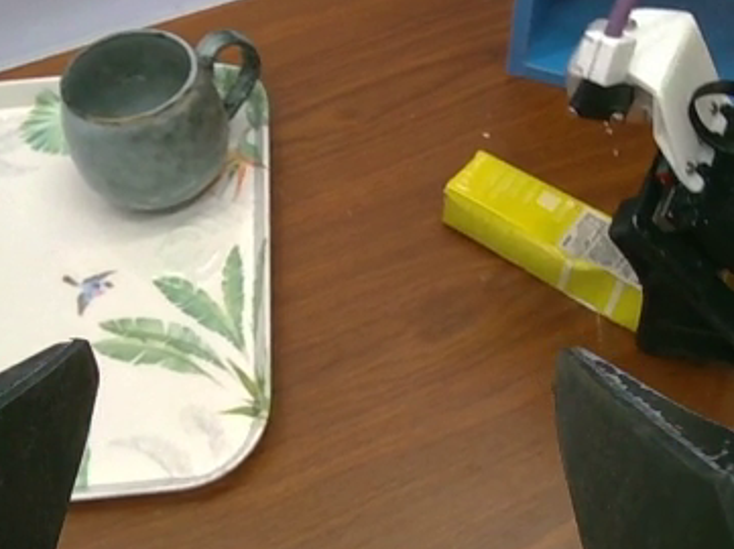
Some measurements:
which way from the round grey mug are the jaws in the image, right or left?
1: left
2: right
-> 2
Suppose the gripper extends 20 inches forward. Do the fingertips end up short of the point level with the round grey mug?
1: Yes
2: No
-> 2
